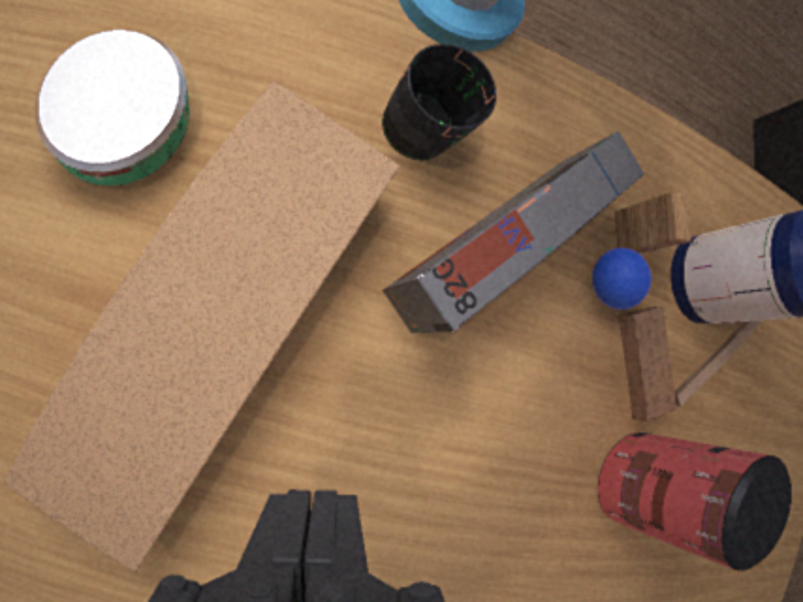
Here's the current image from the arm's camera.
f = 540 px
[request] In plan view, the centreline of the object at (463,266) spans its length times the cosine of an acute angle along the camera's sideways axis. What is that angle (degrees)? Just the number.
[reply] 36
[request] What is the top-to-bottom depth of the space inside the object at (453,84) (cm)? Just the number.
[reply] 5.7
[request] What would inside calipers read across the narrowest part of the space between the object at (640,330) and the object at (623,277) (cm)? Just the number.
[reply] 0.6
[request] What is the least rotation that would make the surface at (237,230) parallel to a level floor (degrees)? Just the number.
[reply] 0
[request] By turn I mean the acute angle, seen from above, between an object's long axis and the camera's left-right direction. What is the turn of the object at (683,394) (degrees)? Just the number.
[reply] 29
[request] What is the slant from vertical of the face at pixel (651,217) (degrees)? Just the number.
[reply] 0
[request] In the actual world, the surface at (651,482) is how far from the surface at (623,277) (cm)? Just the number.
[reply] 12.6
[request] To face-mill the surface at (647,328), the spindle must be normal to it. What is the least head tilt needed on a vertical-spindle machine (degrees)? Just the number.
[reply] 1
